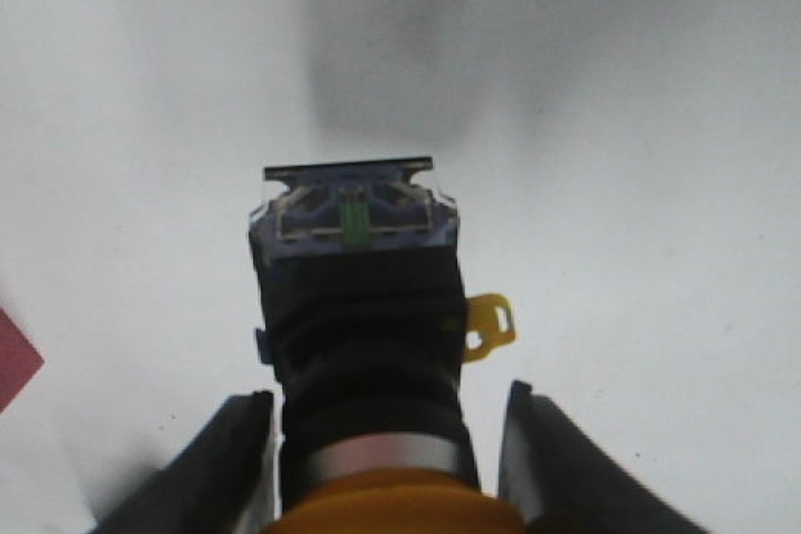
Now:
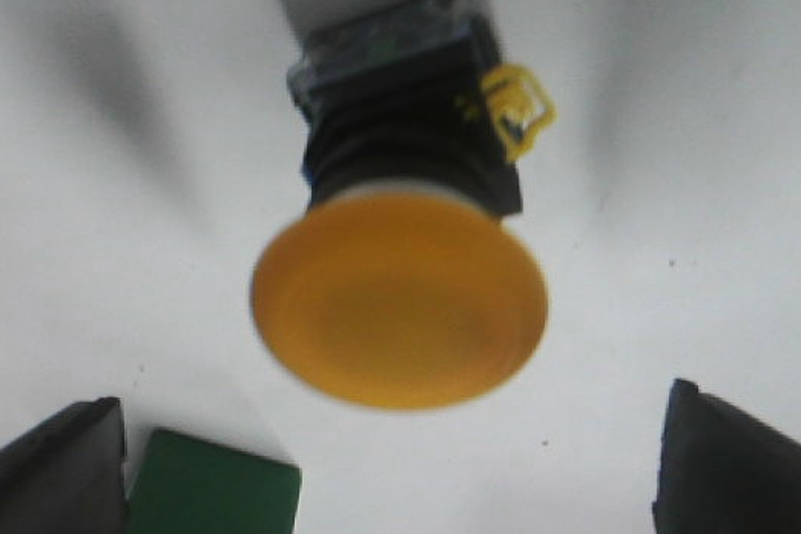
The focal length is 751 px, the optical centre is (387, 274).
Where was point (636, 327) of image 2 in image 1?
hidden
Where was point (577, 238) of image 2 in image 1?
hidden
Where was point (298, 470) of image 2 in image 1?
out of view
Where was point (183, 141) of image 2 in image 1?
hidden
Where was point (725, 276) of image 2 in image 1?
[666, 482]
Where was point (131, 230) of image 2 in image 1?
[216, 317]
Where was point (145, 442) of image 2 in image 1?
[145, 483]
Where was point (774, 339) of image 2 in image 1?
out of view
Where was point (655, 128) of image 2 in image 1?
[645, 361]
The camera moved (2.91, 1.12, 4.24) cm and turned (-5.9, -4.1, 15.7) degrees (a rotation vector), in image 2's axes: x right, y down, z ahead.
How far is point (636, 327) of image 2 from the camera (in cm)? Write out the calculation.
Same point in image 1: hidden, so can't triangulate
Depth by eye ≈ 18.9 cm
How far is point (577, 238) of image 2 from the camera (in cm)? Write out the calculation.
Same point in image 1: hidden, so can't triangulate
Depth by eye ≈ 17.2 cm
